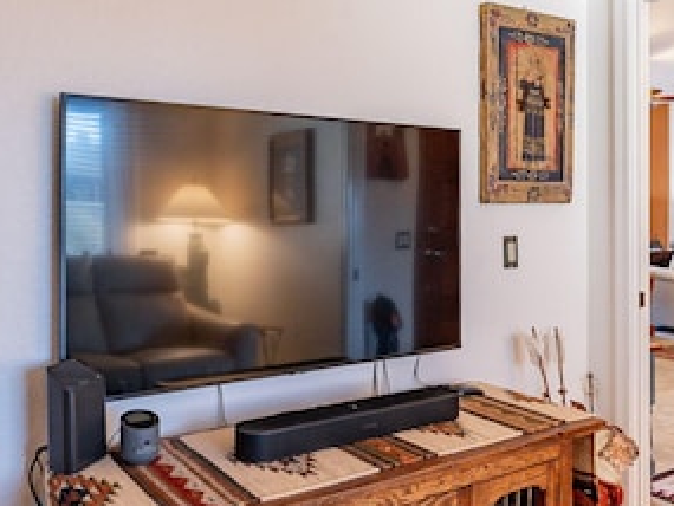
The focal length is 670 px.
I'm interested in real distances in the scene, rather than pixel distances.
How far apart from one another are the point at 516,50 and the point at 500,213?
0.60m

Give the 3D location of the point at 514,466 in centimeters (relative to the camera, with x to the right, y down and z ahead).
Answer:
(44, 53, 172)

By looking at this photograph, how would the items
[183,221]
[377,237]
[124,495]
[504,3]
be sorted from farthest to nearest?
[504,3]
[377,237]
[183,221]
[124,495]

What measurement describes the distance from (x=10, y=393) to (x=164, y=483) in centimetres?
44

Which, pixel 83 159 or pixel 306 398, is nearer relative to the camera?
pixel 83 159

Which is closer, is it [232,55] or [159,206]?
[159,206]

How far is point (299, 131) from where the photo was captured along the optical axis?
1701 millimetres

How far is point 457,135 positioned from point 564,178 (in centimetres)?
72

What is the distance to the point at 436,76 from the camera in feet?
7.28

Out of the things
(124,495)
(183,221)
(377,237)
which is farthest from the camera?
(377,237)

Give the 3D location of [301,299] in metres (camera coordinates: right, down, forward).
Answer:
(-0.10, 0.12, 1.73)

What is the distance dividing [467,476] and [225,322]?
0.67m

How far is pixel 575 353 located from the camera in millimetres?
2663

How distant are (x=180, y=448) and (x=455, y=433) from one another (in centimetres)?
67

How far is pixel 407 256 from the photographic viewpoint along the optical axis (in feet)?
6.33

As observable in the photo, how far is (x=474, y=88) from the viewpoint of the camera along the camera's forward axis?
2318mm

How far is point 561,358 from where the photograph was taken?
98.3 inches

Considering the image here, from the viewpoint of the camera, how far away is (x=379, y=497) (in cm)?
146

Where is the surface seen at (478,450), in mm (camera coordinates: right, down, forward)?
(329, 461, 1611)

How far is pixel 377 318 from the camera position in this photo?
1.88 metres

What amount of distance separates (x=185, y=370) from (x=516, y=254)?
4.50 feet

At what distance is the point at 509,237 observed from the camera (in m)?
2.43

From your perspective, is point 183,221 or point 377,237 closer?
point 183,221
